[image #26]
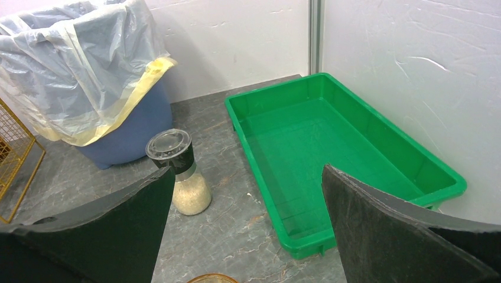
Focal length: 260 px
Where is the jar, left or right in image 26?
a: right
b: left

b

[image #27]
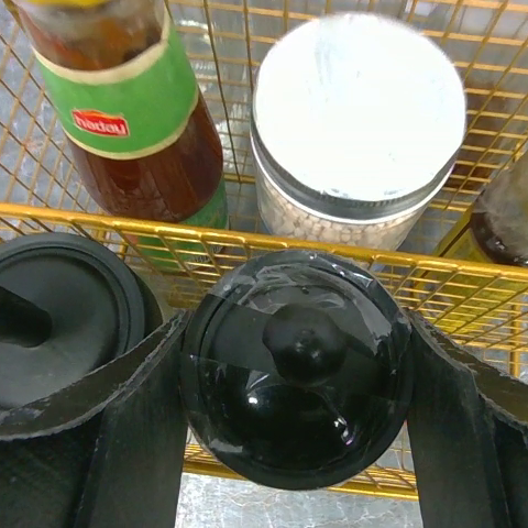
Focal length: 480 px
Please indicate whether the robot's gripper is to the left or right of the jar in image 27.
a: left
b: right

a

